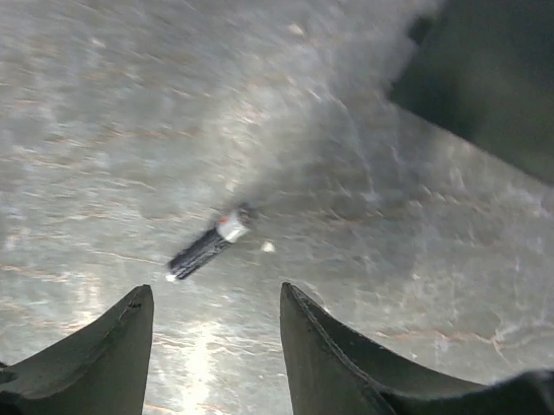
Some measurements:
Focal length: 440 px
Operator: Give the straight-line distance between the battery at <232, 227> and the tool tip.
Robot: I estimate 1.1 inches.
